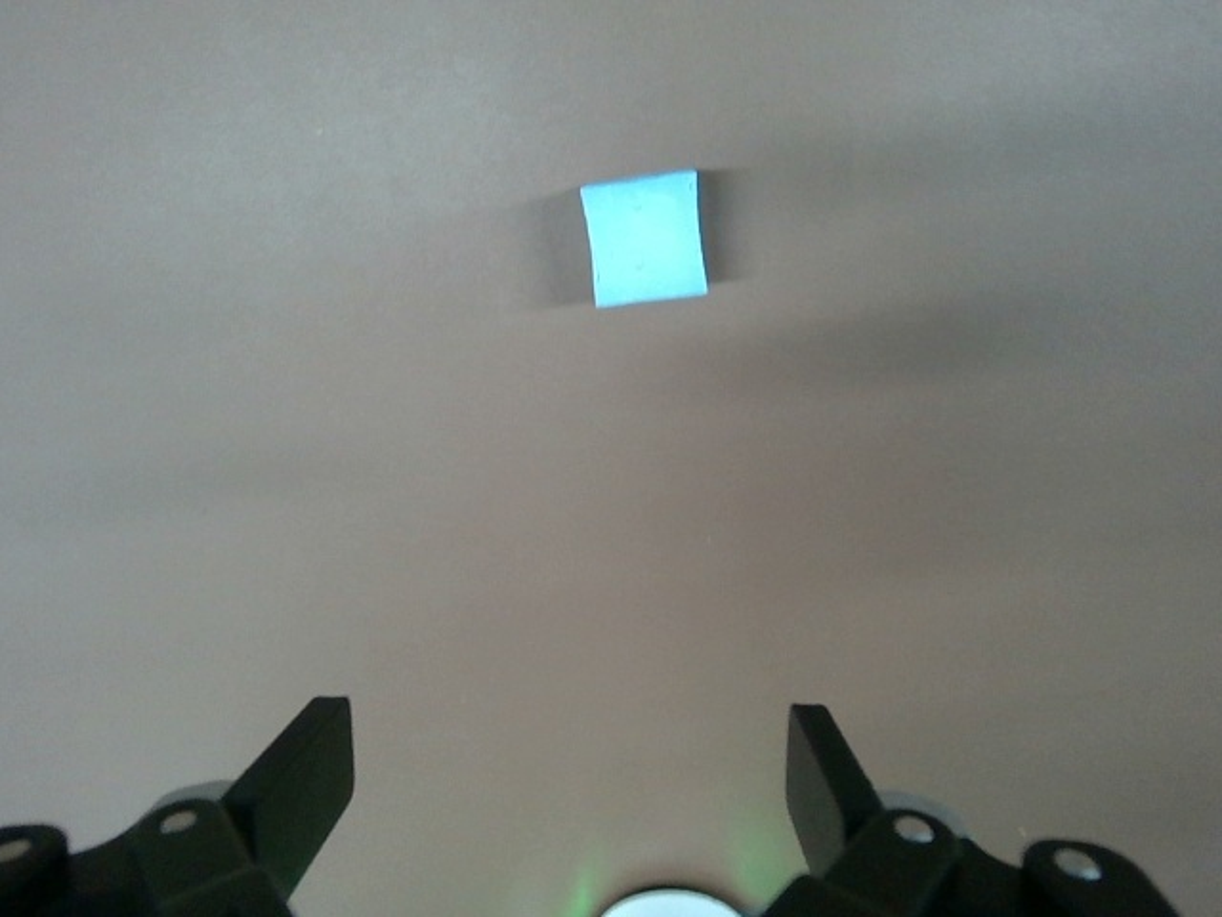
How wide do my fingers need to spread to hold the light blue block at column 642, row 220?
About 56mm.
